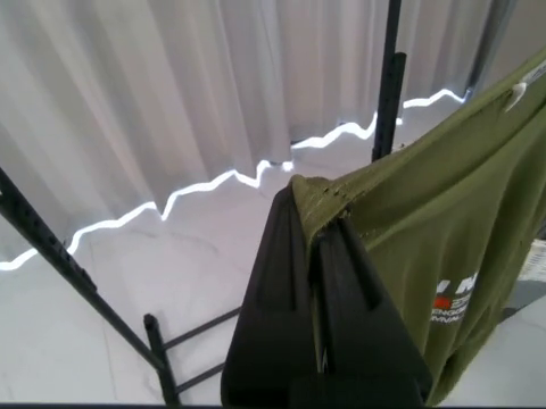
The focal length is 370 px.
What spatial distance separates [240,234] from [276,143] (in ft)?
1.418

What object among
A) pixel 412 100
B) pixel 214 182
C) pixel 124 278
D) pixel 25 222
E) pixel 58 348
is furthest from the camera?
pixel 412 100

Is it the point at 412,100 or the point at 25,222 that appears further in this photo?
the point at 412,100

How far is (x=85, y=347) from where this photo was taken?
1.153 metres

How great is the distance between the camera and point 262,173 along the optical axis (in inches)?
64.57

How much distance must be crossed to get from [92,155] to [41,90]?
0.268 meters

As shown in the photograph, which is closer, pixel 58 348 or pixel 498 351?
pixel 498 351

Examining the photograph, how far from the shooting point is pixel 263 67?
133.6 cm

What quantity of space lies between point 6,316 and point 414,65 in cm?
192.9

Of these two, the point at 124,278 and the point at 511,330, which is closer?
the point at 511,330

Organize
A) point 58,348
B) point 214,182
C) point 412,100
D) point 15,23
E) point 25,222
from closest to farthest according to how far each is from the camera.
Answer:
1. point 25,222
2. point 15,23
3. point 58,348
4. point 214,182
5. point 412,100

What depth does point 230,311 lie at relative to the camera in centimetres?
118.4

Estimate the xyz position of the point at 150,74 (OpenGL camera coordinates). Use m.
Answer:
(-0.404, 0.432, -1.214)

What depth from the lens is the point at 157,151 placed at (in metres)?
1.407

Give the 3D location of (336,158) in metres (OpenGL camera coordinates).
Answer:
(0.286, 0.208, -1.664)

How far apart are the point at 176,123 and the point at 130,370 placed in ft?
2.790

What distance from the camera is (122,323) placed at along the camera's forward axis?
82.3 cm

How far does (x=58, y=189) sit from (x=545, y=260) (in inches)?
58.15

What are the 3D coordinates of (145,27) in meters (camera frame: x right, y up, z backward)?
(-0.389, 0.540, -1.116)

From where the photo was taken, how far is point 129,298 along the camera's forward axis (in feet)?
4.142

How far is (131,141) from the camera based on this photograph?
1.314 m

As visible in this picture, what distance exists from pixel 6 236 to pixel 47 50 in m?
0.725

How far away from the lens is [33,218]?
0.600 meters
